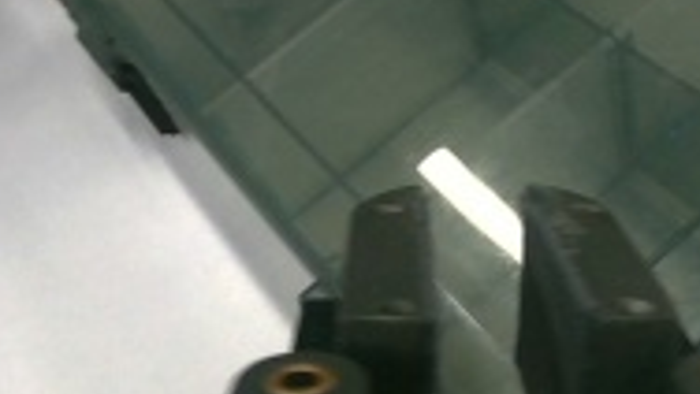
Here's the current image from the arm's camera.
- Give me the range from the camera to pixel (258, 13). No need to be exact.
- 22 centimeters.
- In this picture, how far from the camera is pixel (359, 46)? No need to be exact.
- 17 centimeters.
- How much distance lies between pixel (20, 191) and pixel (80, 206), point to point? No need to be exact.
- 2 centimeters.
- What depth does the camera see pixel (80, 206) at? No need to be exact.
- 22 centimeters.
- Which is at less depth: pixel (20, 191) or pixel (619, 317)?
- Pixel (619, 317).
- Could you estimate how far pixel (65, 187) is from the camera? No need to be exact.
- 23 centimeters.
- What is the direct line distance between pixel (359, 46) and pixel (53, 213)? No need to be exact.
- 10 centimeters.
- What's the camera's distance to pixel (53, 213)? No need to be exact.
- 23 centimeters.
